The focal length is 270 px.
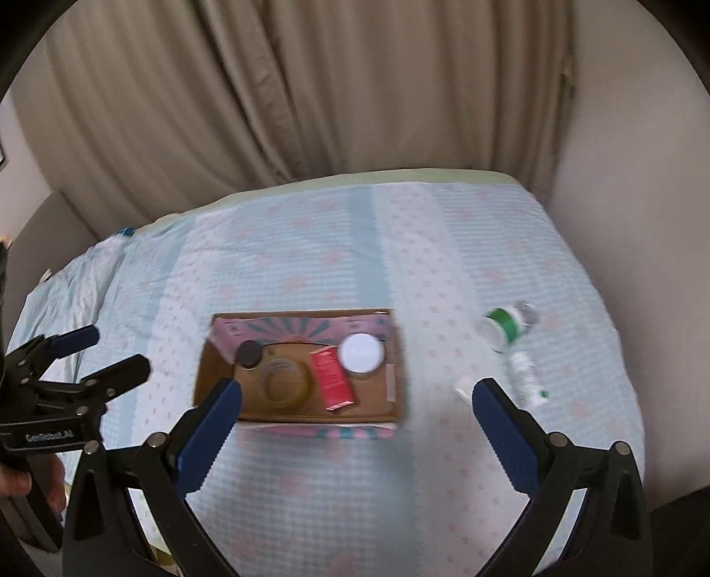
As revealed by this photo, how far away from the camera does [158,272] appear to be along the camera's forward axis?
2.166 ft

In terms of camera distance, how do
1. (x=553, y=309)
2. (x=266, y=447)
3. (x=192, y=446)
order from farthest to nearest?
(x=553, y=309)
(x=266, y=447)
(x=192, y=446)

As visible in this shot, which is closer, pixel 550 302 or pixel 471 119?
pixel 550 302

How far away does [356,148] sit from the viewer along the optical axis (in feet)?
2.461

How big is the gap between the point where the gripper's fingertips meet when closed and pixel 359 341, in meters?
0.301

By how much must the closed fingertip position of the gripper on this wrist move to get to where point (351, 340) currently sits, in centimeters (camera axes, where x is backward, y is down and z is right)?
(-30.1, 2.7, -0.7)

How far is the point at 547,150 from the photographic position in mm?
610

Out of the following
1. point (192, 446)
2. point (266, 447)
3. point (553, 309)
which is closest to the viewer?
point (192, 446)

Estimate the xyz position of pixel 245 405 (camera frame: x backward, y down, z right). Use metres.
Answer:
(-0.422, 0.182, -0.193)

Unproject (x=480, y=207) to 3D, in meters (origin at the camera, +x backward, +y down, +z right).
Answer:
(-0.632, -0.246, 0.329)

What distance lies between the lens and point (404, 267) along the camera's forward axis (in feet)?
1.822

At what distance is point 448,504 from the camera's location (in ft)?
0.972

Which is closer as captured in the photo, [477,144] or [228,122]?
[228,122]

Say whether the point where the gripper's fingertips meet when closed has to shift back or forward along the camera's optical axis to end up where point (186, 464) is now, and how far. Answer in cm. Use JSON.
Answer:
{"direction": "back", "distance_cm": 6.9}

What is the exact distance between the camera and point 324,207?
0.698m

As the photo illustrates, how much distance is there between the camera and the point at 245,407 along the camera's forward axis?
1.379ft

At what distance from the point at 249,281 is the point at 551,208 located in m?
1.001

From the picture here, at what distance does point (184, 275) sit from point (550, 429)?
89.2cm

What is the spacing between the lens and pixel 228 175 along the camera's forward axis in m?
0.811

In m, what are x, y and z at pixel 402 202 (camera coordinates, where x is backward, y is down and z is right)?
(-0.671, -0.259, 0.122)

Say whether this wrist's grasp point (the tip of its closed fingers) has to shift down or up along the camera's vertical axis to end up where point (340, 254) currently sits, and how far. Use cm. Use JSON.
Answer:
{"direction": "up", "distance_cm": 13.9}

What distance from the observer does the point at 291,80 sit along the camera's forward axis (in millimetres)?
591

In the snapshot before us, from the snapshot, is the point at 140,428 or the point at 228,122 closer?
the point at 140,428

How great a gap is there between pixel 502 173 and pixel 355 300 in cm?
68.1

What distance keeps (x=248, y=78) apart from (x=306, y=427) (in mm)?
878

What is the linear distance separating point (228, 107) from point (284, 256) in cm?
51.7

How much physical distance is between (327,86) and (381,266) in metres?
0.580
